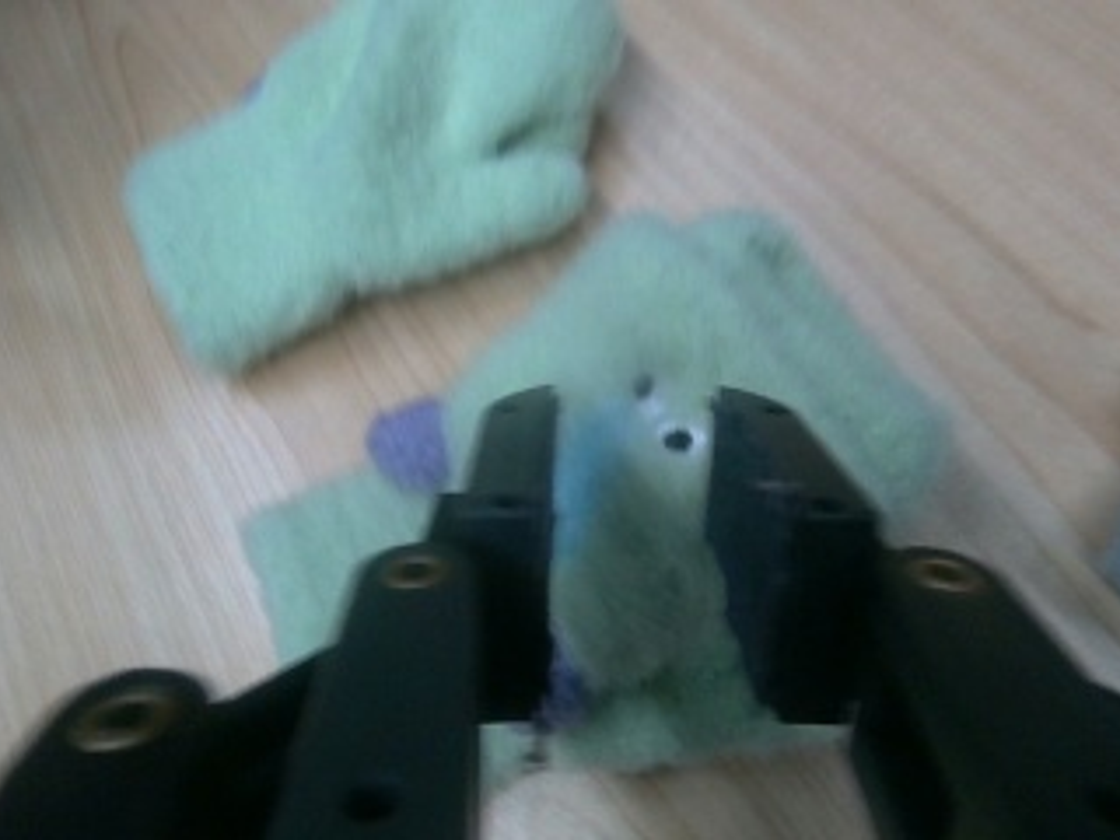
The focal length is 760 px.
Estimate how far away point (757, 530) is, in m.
0.080
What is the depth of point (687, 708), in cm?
9.5
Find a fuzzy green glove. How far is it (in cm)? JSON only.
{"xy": [386, 169], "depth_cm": 15.0}
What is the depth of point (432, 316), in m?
0.158
